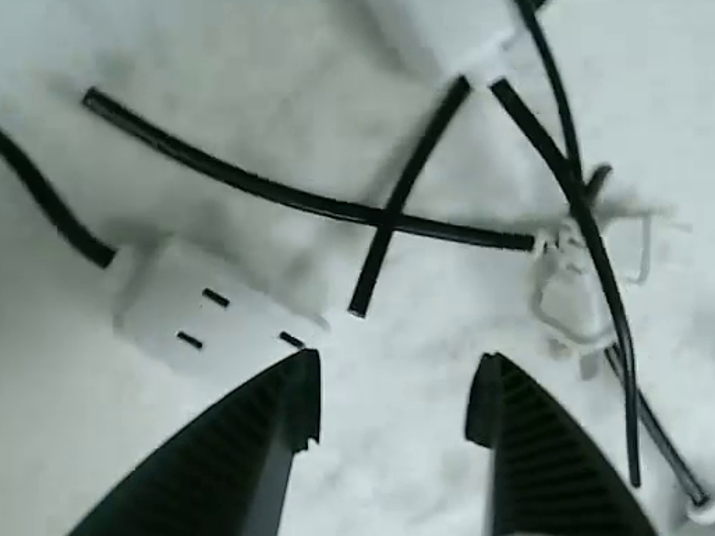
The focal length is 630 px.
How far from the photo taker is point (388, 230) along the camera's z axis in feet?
0.584

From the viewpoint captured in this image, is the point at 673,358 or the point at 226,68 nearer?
the point at 226,68

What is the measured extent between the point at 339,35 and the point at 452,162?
1.92 inches

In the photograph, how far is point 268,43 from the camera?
0.575 feet

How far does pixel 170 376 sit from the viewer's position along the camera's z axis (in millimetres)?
173

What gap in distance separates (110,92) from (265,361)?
0.266 ft

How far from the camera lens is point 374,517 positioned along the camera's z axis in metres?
0.190

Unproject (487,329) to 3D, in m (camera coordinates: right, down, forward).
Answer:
(0.040, 0.019, 0.196)

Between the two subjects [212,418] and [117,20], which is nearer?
[212,418]

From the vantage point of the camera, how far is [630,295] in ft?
0.685

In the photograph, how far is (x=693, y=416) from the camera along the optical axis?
8.54 inches

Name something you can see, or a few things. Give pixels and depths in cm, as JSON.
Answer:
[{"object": "white outlet socket", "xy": [212, 318], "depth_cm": 16.6}, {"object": "small plug", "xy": [581, 286], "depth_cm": 18.9}]

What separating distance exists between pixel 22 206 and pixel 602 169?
0.541ft

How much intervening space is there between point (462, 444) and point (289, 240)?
0.273 feet

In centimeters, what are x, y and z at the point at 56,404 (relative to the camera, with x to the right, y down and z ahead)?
(-7.9, 3.6, 16.6)

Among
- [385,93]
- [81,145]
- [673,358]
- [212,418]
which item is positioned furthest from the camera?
[673,358]

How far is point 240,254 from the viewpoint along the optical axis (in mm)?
176

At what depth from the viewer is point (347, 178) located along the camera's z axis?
0.183m
